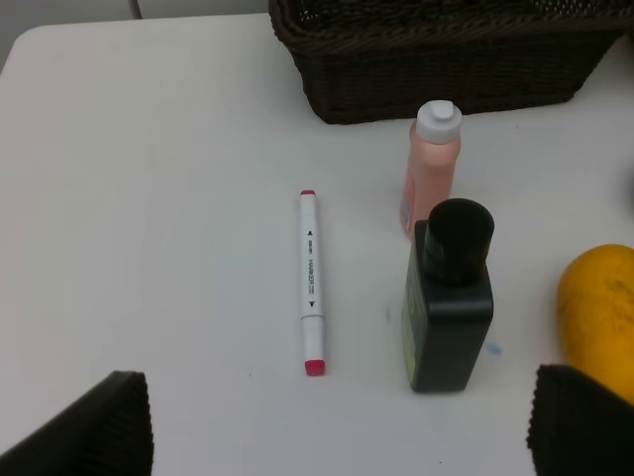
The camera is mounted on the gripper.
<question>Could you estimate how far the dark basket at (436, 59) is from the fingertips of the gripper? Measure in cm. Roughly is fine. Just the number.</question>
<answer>40</answer>
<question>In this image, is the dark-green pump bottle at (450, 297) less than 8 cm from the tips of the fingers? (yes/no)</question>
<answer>No.</answer>
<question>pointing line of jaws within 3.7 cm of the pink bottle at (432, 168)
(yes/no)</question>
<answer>No.</answer>
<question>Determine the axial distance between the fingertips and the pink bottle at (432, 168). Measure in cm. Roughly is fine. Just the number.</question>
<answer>27</answer>
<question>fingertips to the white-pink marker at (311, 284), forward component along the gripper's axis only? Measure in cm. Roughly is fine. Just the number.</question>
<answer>27</answer>
